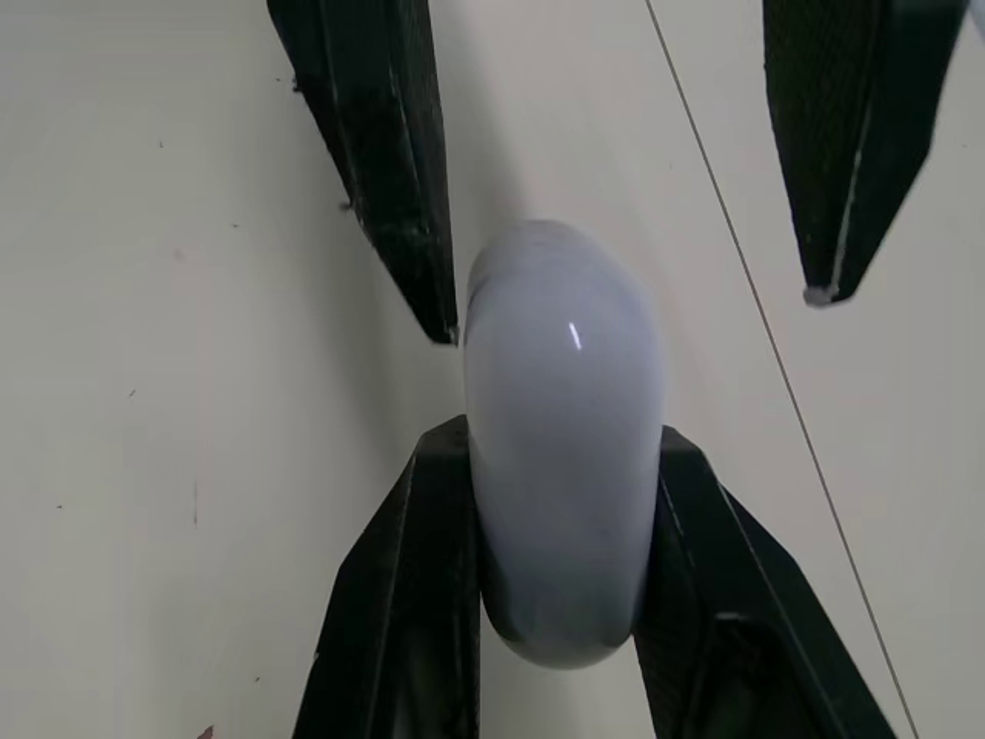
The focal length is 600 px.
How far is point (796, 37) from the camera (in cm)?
8.0
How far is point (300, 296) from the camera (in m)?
0.17
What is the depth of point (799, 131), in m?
0.08
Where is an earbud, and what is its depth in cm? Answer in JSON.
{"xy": [562, 347], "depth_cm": 5.9}
